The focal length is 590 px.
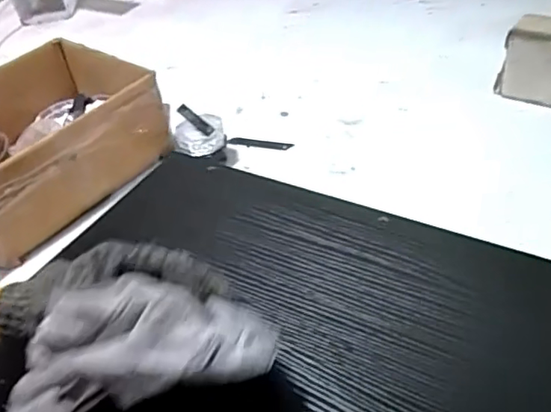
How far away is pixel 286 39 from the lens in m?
1.15

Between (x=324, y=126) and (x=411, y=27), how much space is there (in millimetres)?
356

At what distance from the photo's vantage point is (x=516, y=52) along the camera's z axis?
2.685 ft

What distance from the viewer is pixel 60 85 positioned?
36.68 inches

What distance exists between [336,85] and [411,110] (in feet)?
0.44

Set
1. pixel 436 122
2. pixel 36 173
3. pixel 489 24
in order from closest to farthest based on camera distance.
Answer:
1. pixel 36 173
2. pixel 436 122
3. pixel 489 24

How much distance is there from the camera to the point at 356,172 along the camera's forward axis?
788 millimetres

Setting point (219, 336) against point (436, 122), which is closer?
point (219, 336)

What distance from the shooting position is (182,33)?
1.31 m

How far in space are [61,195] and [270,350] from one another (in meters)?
0.47

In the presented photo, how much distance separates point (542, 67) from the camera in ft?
2.65

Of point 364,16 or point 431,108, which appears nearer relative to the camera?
point 431,108

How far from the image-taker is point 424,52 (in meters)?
1.00

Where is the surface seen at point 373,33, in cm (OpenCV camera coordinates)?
(17.9, -31.9, 110.7)

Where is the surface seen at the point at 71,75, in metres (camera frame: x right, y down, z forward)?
(-0.328, -0.210, 0.928)

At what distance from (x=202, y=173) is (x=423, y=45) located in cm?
57.7

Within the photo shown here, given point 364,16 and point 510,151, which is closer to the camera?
point 510,151

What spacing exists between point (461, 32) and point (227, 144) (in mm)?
475

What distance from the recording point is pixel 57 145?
689 mm

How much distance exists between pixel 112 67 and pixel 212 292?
584 millimetres

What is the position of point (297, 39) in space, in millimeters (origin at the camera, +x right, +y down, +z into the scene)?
(42, -322, 1148)

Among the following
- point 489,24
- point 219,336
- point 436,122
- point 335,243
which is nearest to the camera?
point 219,336

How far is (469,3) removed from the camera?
1.15 metres
